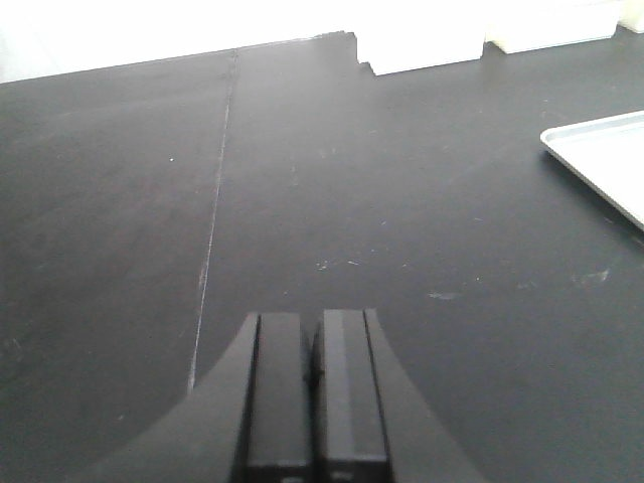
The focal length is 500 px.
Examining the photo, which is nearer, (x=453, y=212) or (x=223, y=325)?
(x=223, y=325)

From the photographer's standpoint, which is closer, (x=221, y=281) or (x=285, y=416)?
(x=285, y=416)

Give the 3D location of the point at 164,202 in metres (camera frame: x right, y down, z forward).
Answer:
(-0.125, -0.016, 0.426)

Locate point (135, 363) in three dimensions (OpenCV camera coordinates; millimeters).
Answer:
(-101, 82, 288)

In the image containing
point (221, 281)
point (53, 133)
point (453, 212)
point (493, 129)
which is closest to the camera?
point (221, 281)

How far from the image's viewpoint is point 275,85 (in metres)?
0.616

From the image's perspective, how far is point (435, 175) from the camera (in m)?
0.403

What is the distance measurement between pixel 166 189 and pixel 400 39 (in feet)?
1.023

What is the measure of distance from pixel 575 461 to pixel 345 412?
0.185 m

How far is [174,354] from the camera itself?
0.951ft

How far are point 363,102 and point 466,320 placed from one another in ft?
1.038

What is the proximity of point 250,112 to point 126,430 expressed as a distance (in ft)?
1.253

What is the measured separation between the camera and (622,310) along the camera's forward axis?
0.274 m

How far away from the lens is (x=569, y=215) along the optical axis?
0.341 meters

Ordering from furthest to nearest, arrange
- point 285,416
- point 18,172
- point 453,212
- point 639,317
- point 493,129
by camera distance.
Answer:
point 18,172
point 493,129
point 453,212
point 639,317
point 285,416

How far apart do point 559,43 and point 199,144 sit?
1.419 ft

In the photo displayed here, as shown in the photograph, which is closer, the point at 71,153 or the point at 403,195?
the point at 403,195

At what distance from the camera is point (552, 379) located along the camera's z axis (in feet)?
0.807

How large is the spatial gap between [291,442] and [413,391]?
0.074 ft

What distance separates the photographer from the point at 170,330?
30.5cm

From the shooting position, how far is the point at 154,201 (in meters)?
0.430

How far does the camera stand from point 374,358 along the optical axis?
0.310 ft

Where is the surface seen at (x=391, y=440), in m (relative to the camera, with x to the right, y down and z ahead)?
(0.012, 0.032, 0.073)
